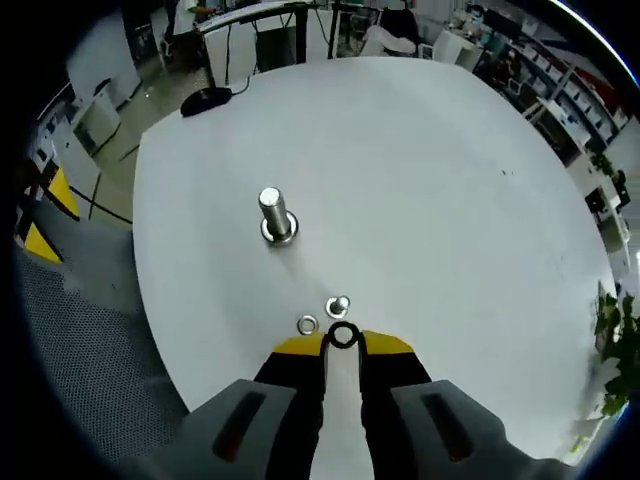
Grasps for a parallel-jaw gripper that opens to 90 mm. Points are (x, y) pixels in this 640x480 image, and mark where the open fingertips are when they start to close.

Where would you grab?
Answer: [[254, 225], [298, 208]]

